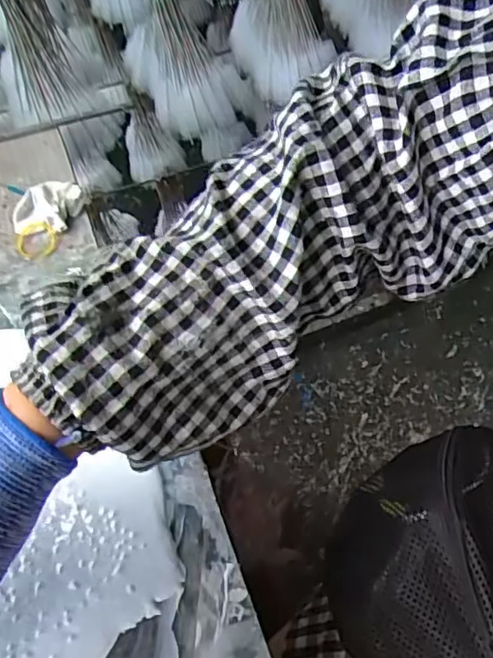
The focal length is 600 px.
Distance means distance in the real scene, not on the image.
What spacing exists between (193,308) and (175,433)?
0.196 feet

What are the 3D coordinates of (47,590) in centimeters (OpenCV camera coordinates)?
(-10.8, 14.3, 32.8)

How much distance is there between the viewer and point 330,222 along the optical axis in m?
0.292

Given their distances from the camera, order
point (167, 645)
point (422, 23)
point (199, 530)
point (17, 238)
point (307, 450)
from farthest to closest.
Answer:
1. point (307, 450)
2. point (17, 238)
3. point (199, 530)
4. point (167, 645)
5. point (422, 23)

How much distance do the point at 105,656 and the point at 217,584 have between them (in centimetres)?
6.8

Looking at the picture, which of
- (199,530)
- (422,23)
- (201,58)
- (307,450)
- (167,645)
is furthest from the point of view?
(307,450)

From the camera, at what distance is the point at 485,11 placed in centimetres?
26.2

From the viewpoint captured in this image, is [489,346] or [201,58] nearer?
[201,58]

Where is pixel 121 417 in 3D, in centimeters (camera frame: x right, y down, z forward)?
(-5.3, 3.8, 26.1)

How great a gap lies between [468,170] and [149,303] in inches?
6.03

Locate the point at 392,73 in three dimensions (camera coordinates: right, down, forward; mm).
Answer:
(67, -115, 281)

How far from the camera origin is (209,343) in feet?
0.920

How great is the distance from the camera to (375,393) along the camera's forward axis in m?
1.147

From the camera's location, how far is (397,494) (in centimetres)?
40.8

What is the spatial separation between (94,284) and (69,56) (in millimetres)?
572

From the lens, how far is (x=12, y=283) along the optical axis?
45.4 centimetres

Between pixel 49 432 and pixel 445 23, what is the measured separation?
240 mm

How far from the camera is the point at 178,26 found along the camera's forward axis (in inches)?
27.91

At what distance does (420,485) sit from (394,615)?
0.086 meters

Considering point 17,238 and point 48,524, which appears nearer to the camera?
point 48,524

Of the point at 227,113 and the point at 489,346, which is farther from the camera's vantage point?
the point at 489,346

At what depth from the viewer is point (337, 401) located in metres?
1.140

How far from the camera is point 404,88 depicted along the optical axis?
263 mm
